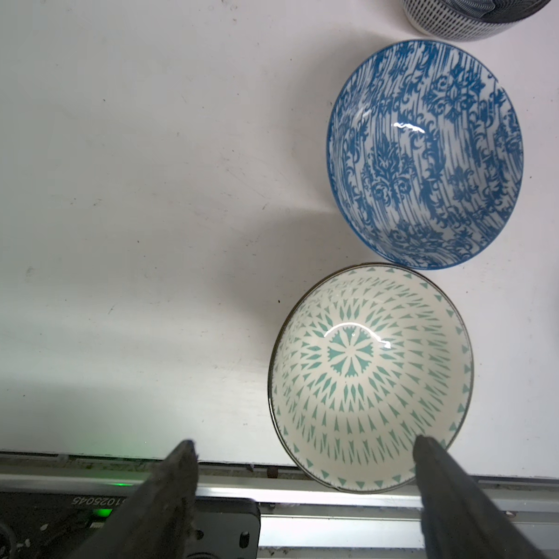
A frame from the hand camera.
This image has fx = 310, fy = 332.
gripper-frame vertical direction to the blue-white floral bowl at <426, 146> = up
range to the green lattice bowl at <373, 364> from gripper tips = 14 centimetres
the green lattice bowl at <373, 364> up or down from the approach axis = down
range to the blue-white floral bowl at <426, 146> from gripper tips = 20 centimetres
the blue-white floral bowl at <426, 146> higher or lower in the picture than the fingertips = higher
